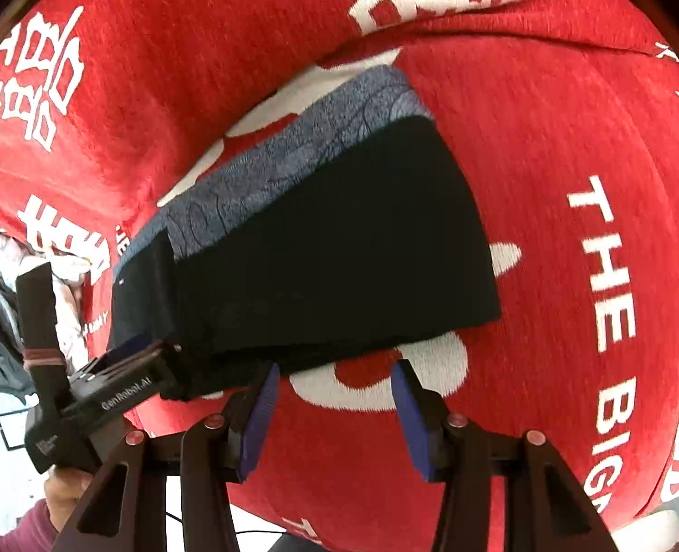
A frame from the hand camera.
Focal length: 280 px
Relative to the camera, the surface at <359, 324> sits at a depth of 0.158 m.
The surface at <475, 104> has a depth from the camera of 0.148 m.
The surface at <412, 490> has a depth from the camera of 0.137 m.
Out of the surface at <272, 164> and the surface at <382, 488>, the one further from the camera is the surface at <272, 164>.
